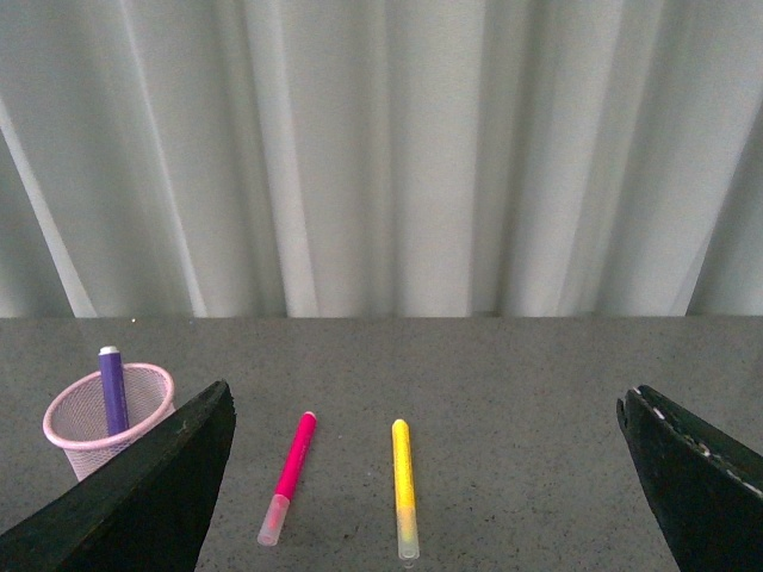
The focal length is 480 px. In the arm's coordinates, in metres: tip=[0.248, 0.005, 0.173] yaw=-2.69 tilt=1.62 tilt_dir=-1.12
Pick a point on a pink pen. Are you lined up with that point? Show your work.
Pink pen: pixel (268, 535)
Where the gripper would land if it went straight down: below the picture
Gap right in the picture ≈ -0.101 m
Gap up in the picture ≈ 0.157 m
Picture right, in the arm's axes = (cos(yaw), sin(yaw)) = (cos(-2.69), sin(-2.69)) = (-0.900, -0.436)
Picture up, in the arm's axes = (-sin(yaw), cos(yaw)) = (0.436, -0.900)
Move = gap right × picture right + gap up × picture up = -0.101 × (-0.900, -0.436) + 0.157 × (0.436, -0.900) = (0.159, -0.097) m
Goal = tip + move = (0.248, 0.005) + (0.159, -0.097) = (0.407, -0.092) m
Distance to move = √(0.159² + (-0.097)²) = 0.186 m
Lined up (within 0.02 m)? 0.186 ≥ 0.02, so no
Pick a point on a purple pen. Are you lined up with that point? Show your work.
Purple pen: pixel (110, 358)
Where the gripper would land if it went straight down: below the picture
Gap right in the picture ≈ -0.228 m
Gap up in the picture ≈ 0.231 m
Picture right, in the arm's axes = (cos(yaw), sin(yaw)) = (cos(-2.69), sin(-2.69)) = (-0.900, -0.436)
Picture up, in the arm's axes = (-sin(yaw), cos(yaw)) = (0.436, -0.900)
Move = gap right × picture right + gap up × picture up = -0.228 × (-0.900, -0.436) + 0.231 × (0.436, -0.900) = (0.306, -0.108) m
Goal = tip + move = (0.248, 0.005) + (0.306, -0.108) = (0.554, -0.103) m
Distance to move = √(0.306² + (-0.108)²) = 0.324 m
Lined up (within 0.02 m)? 0.324 ≥ 0.02, so no
